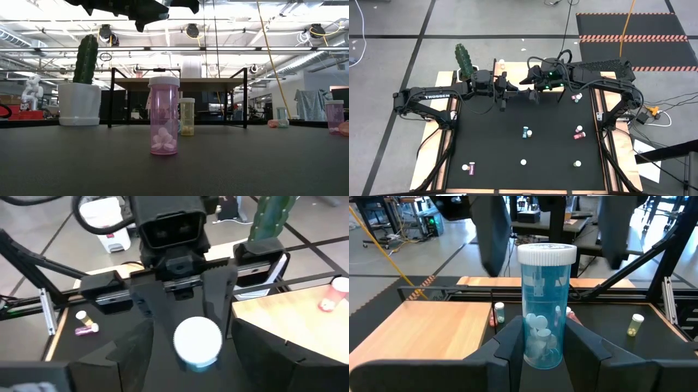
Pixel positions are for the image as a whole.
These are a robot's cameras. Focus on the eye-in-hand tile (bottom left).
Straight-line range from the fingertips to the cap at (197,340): 0.011 metres.
